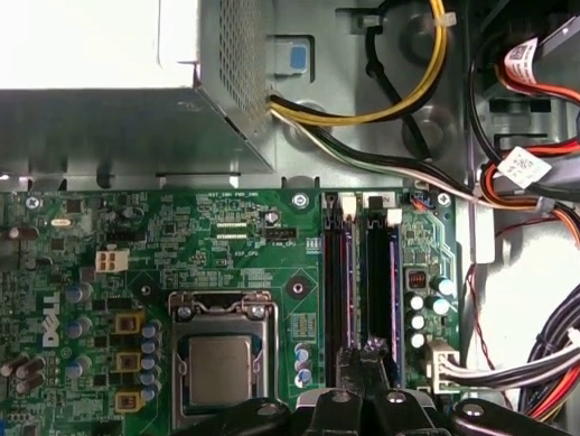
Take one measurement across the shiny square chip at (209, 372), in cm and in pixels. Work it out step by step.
Physical size ≈ 3.0 cm
Edges: (187, 372), (251, 372)
Apparent size = 251 − 187 = 64 px
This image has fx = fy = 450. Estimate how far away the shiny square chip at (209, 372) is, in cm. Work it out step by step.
Distance from the camera = focal length × physical size ÷ apparent size = 450 × 3.0 ÷ 64 = 21.1 cm
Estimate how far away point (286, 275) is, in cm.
22.2
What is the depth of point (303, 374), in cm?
21.8
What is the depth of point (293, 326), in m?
0.220
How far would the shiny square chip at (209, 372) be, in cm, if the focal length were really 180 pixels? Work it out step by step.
Distance from the camera = focal length × physical size ÷ apparent size = 180 × 3.0 ÷ 64 = 8.4 cm
